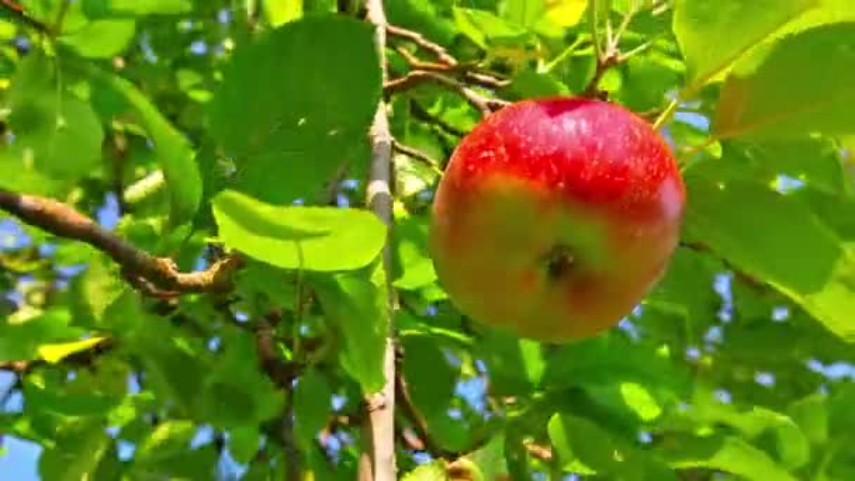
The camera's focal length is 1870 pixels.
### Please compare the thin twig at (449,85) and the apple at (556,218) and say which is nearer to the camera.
the apple

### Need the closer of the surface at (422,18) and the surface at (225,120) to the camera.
the surface at (225,120)

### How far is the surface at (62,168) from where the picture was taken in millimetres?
511mm

